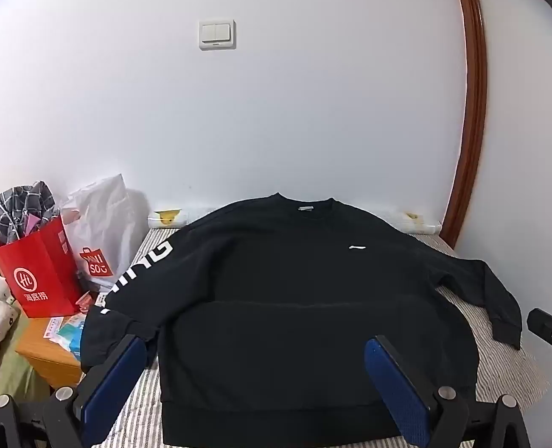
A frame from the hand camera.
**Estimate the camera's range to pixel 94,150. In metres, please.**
I'd estimate 0.574 metres.

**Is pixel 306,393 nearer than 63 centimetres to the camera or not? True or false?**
true

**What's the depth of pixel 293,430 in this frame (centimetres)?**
The camera is 23.1 centimetres from pixel 293,430.

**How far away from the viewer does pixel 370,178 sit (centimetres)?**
About 70.1 centimetres from the camera.

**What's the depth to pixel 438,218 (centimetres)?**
77.6 centimetres, roughly.

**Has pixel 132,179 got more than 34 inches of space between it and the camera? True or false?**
false

